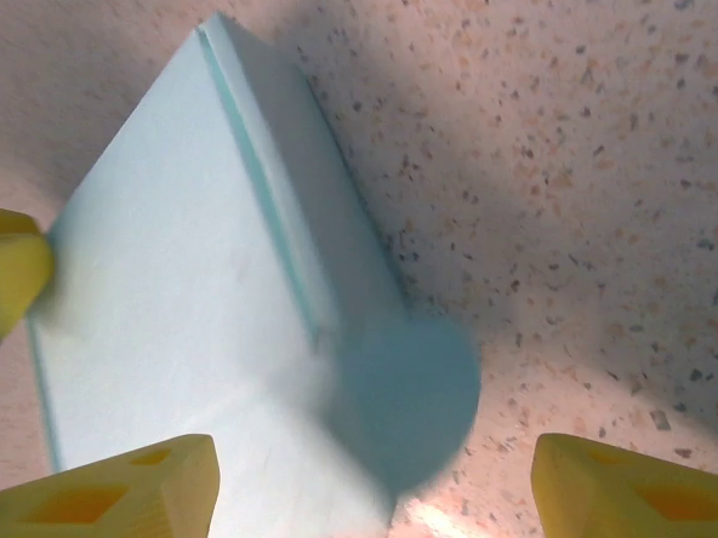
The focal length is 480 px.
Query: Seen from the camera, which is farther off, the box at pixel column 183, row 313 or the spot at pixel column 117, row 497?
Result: The box at pixel column 183, row 313.
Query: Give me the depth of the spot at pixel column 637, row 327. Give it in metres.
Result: 0.107 metres.
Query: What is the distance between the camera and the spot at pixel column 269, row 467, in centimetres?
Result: 12.0 centimetres.
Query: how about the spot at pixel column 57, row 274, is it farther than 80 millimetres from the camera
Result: Yes.
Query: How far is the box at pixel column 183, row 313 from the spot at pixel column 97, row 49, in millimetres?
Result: 197 millimetres.
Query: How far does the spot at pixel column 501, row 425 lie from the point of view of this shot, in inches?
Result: 4.9 inches.
